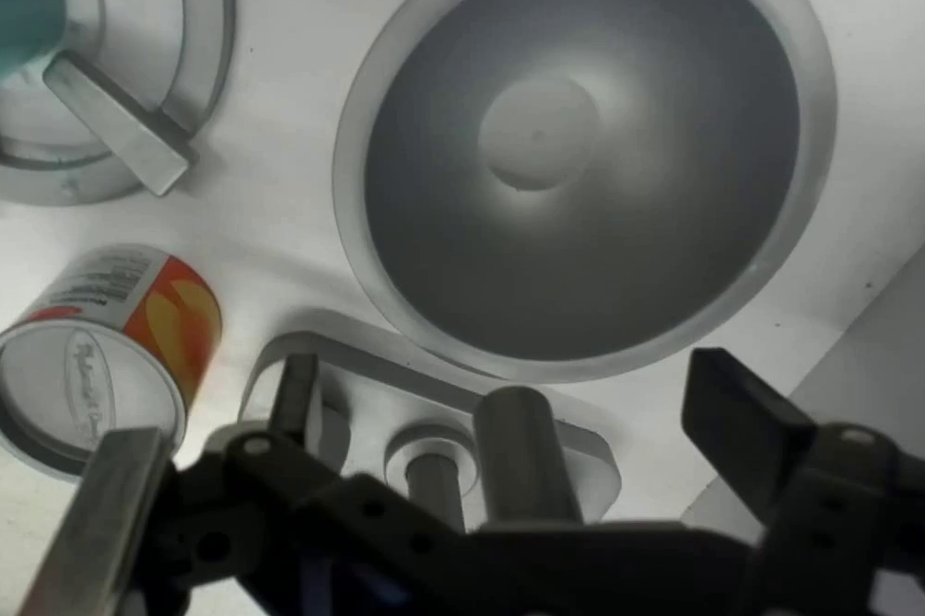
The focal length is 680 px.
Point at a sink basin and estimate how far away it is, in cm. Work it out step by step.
Location: (577, 249)
Opposite edges: (333, 179), (824, 179)
Size in the image = 824 - 333 = 491 px
Real size ≈ 17.3 cm
Depth = focal length · real size / size in the image = 680 · 17.3 / 491 = 24.0 cm
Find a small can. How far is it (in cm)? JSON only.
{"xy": [99, 353], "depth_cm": 21.5}
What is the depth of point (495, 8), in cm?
23.0
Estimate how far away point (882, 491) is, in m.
0.10
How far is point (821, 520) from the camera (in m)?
0.09
